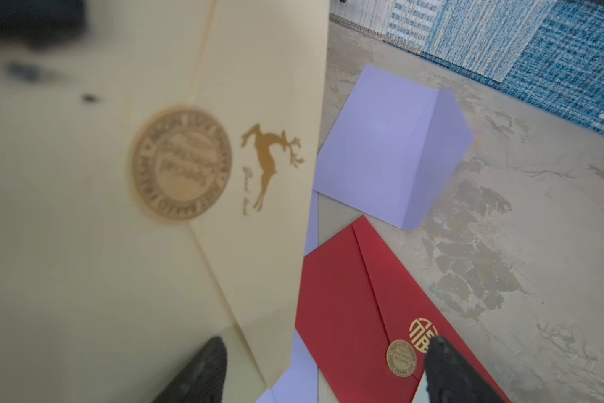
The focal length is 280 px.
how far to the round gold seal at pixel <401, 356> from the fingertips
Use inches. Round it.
7 inches
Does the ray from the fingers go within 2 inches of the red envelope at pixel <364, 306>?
no
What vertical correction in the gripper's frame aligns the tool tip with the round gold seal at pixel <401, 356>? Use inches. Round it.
down 5 inches
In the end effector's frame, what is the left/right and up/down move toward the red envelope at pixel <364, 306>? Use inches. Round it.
right 1 inch and down 4 inches
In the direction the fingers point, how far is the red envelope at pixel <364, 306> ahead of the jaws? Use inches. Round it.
5 inches
